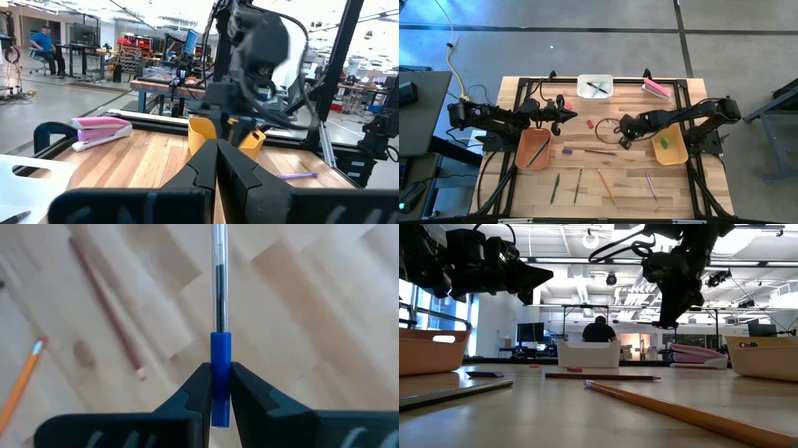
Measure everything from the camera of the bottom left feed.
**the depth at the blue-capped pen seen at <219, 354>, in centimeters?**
9.6 cm.

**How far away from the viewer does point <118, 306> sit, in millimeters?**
210 mm.

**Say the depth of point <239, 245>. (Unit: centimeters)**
19.8 cm.

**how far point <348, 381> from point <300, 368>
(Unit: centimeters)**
4.4 cm.

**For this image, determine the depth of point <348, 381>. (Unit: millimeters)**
184 mm.

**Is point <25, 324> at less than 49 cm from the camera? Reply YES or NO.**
YES.

